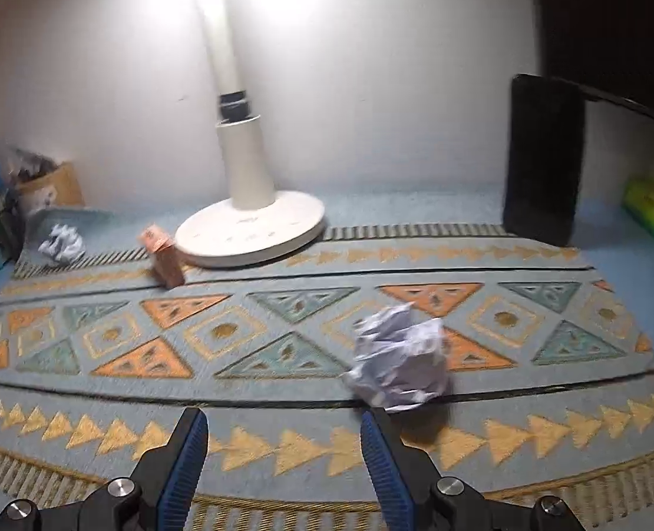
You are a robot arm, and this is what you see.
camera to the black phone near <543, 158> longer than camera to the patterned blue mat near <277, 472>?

yep

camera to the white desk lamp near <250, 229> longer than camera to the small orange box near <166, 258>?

yep

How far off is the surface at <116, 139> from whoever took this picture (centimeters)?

around 41.0 centimeters

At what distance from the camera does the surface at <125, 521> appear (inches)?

around 2.2 inches

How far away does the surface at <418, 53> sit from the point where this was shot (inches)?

around 14.0 inches

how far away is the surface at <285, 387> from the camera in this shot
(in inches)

around 7.6 inches

